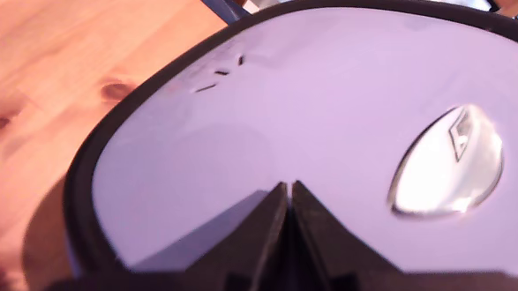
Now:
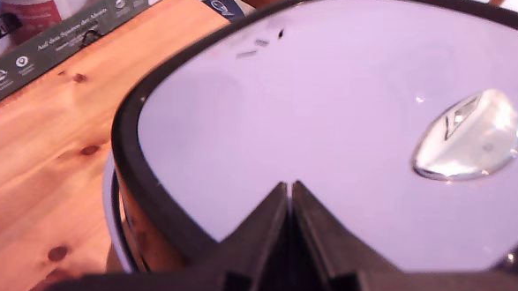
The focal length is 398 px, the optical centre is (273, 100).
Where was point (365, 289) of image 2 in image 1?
on the gripper
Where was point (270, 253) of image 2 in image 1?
on the gripper
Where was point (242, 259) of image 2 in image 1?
on the gripper
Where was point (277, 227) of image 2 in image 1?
on the gripper
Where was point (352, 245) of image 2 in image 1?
on the gripper
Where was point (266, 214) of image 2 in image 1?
on the gripper
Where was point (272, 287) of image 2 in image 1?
on the gripper
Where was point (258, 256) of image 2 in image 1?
on the gripper
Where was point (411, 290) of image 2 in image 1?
on the gripper
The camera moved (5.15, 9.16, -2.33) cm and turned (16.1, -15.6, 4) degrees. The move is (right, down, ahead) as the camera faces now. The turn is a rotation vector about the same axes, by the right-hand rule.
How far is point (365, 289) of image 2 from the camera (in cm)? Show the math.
Same point in image 1: it moves with the camera, so can't triangulate
Depth ≈ 5.4 cm
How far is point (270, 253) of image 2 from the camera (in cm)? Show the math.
Same point in image 1: it moves with the camera, so can't triangulate
Depth ≈ 9.1 cm
